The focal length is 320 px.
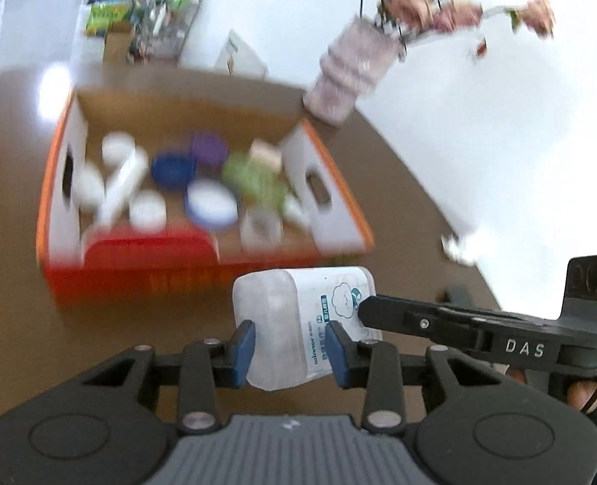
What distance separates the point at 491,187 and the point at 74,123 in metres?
0.76

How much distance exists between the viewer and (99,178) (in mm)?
274

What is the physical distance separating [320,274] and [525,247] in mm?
620

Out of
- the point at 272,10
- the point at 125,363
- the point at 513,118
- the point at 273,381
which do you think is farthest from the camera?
the point at 272,10

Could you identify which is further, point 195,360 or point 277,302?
point 277,302

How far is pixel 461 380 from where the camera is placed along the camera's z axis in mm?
80

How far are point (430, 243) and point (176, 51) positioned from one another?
1994 mm

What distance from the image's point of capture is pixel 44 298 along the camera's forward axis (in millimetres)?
203

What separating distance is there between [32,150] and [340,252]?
38.1cm

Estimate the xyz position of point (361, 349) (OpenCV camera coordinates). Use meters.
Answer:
(0.022, 0.038, 0.107)

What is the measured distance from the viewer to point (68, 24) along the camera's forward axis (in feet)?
5.58

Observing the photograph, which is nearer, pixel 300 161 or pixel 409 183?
pixel 300 161

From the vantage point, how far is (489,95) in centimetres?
56.3

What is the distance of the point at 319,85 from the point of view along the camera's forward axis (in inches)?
24.79

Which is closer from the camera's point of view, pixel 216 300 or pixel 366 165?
pixel 216 300

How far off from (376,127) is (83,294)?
0.80 m

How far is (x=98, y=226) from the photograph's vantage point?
0.862 feet

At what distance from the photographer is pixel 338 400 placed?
294 millimetres

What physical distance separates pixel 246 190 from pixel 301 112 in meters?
0.33

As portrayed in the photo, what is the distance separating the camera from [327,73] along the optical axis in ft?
1.96

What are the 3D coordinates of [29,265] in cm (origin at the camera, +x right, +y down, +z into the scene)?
(-24.0, 1.9, 20.9)

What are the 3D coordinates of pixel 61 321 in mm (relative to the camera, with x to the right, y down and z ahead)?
(-196, 64, 203)

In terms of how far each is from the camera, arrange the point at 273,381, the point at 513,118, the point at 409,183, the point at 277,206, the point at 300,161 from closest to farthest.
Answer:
the point at 273,381 < the point at 277,206 < the point at 300,161 < the point at 513,118 < the point at 409,183
